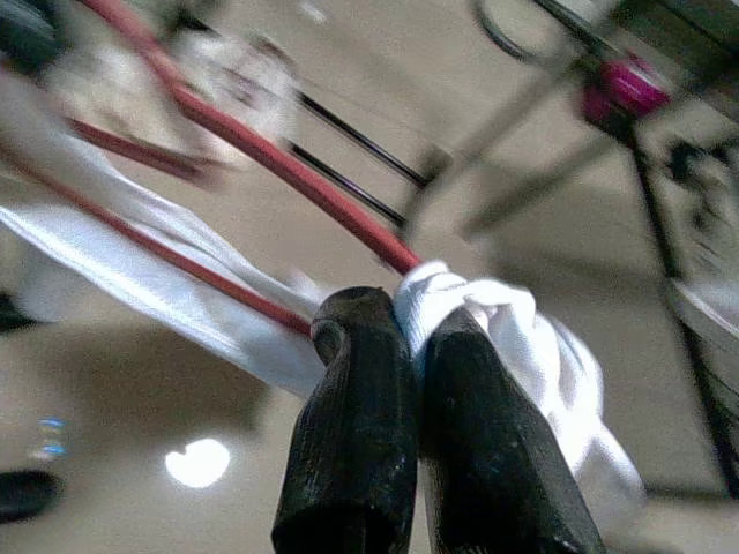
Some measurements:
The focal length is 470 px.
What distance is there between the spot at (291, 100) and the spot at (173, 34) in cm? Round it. 28 centimeters.
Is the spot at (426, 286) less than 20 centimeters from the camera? Yes.
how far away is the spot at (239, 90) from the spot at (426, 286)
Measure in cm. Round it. 95 centimeters.
